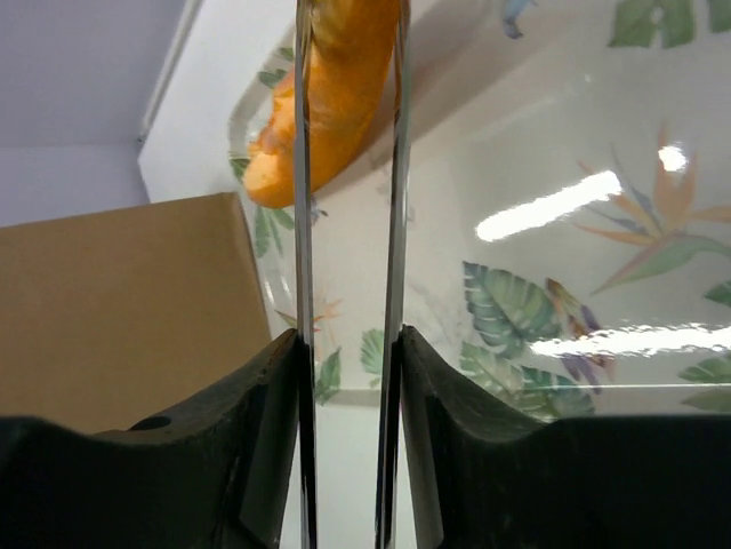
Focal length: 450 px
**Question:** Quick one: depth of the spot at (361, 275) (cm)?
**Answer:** about 36.3 cm

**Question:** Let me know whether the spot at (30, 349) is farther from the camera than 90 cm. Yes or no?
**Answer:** no

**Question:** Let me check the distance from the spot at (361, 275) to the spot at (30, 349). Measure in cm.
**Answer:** about 29.2 cm

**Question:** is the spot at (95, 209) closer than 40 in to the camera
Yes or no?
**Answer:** yes

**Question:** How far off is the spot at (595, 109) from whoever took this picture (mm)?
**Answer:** about 203 mm

